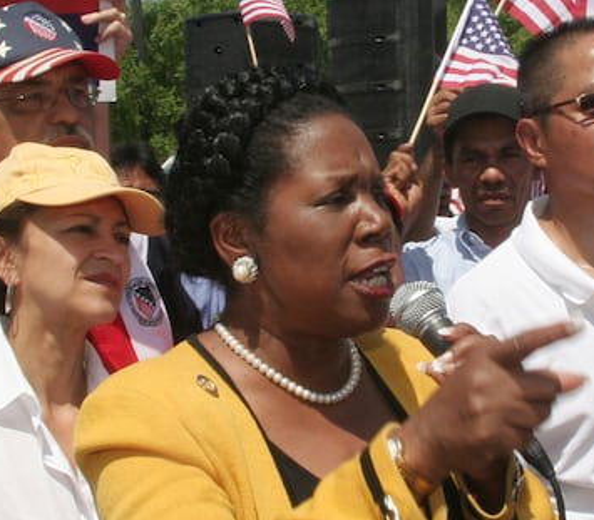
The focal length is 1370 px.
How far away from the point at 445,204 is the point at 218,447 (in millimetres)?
9161

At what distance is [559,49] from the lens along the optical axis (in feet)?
11.6

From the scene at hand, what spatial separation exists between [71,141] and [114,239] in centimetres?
75

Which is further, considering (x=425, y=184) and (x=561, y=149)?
(x=425, y=184)

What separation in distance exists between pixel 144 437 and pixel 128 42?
8.94 feet

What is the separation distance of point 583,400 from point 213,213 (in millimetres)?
1043

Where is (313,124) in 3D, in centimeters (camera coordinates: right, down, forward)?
(3, -25, 249)

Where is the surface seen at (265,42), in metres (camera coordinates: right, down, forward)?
(-0.21, -1.43, 9.00)

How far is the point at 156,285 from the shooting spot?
3781mm

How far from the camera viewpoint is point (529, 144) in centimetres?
357

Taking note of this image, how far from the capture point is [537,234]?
3408 mm

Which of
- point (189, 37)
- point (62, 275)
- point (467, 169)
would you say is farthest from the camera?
point (189, 37)

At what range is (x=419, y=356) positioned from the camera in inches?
105

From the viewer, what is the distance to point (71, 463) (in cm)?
294

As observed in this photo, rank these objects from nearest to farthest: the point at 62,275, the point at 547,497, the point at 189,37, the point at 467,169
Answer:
the point at 547,497, the point at 62,275, the point at 467,169, the point at 189,37

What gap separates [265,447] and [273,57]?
717 cm

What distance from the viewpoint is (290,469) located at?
2258 millimetres

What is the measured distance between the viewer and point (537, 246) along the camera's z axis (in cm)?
337

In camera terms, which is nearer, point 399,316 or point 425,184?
point 399,316

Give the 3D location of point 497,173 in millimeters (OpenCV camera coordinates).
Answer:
(781, -339, 5334)

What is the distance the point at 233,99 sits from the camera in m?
2.59

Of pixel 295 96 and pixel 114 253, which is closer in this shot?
pixel 295 96

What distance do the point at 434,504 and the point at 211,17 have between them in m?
9.60
